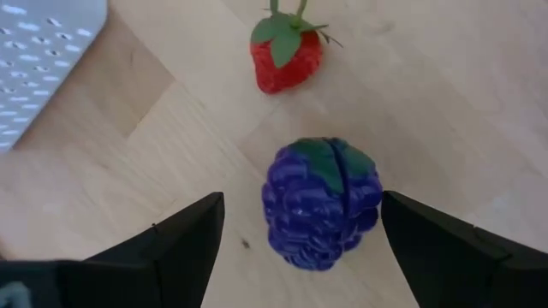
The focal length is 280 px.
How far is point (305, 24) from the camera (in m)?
0.123
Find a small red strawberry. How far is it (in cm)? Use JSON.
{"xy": [286, 45], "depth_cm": 11.4}
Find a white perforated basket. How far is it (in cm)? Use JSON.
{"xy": [50, 28], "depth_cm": 13.1}
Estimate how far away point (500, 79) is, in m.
0.127
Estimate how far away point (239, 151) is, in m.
0.153
